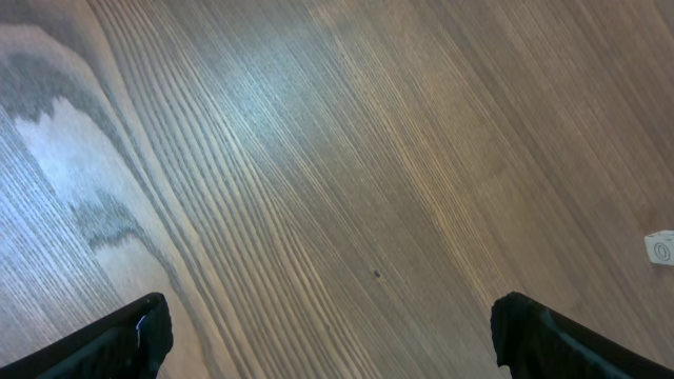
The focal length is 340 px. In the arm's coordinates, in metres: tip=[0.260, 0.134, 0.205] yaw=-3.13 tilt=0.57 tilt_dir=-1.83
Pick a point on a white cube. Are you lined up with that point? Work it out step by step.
White cube: pixel (658, 240)
Going straight down, the gripper lands at: (294, 248)
Error right in the image ≈ 0.388 m
Error up in the image ≈ 0.009 m
Image right, in the arm's axes = (cos(yaw), sin(yaw)) = (cos(-3.13), sin(-3.13)) = (-1.000, -0.012)
Image up, in the arm's axes = (-sin(yaw), cos(yaw)) = (0.012, -1.000)
Move = error right * image right + error up * image up = 0.388 * (-1.000, -0.012) + 0.009 * (0.012, -1.000) = (-0.388, -0.014) m
Goal = tip + move = (0.260, 0.134) + (-0.388, -0.014) = (-0.128, 0.120) m
Distance to move = sqrt((-0.388)^2 + (-0.014)^2) = 0.388 m
Lined up (within 0.02 m)? 0.388 >= 0.02, so no
